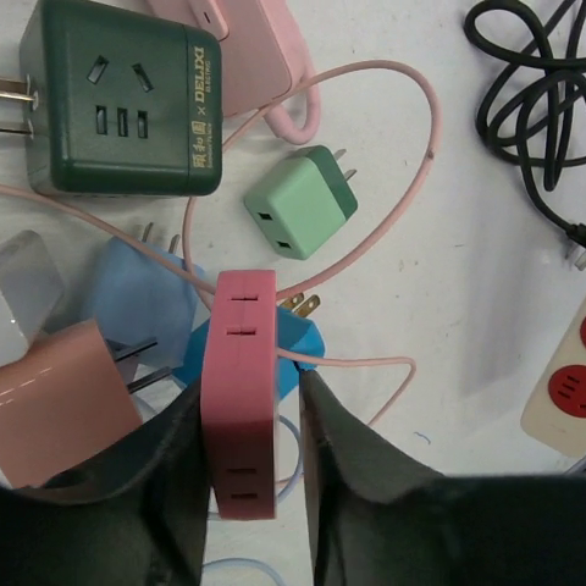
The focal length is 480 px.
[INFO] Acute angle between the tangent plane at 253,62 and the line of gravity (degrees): 29
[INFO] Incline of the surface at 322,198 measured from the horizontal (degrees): 3
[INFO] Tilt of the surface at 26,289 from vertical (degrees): 22
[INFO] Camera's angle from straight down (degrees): 37
